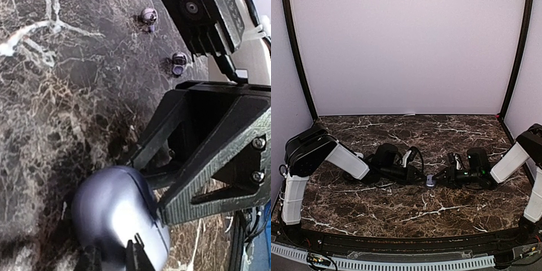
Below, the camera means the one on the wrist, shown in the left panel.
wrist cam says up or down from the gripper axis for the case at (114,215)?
up
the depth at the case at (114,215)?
3.8 inches
